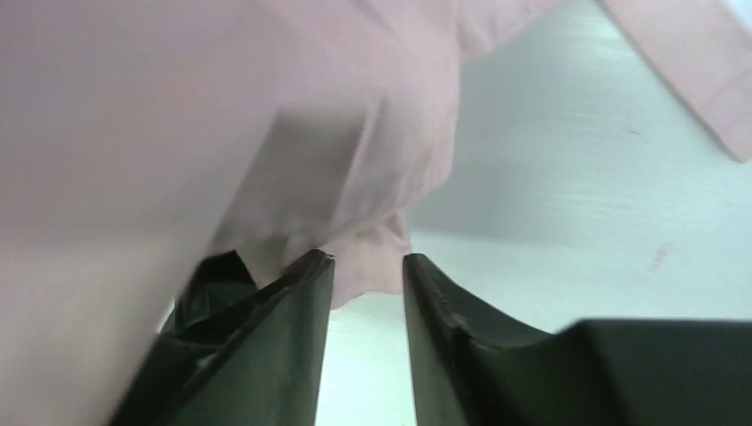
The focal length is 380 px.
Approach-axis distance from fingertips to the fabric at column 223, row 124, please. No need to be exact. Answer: 2 in
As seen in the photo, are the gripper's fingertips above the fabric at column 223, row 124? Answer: No
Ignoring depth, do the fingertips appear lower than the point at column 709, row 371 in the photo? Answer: No
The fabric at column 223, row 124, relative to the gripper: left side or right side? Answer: Left
